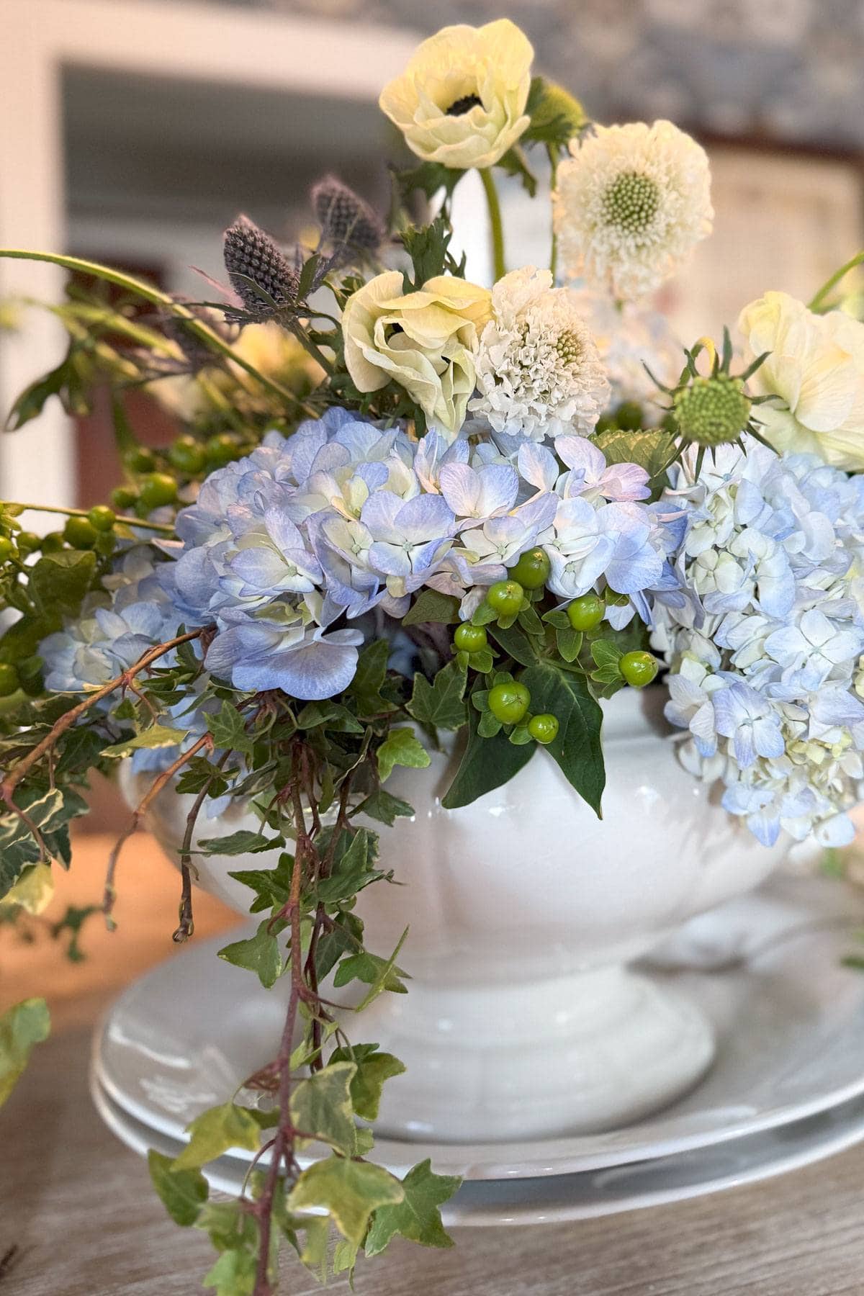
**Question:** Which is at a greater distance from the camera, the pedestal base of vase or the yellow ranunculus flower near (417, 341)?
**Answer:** The pedestal base of vase.

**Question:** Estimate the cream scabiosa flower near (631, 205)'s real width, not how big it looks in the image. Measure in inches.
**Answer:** Approximately 2.4 in.

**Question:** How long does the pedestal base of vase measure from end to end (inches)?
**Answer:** Approximately 5.5 in.

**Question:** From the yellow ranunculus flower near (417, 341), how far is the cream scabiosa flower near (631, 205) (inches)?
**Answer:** Approximately 5.0 in.

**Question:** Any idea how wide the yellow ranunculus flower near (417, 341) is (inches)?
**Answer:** Approximately 1.9 in.

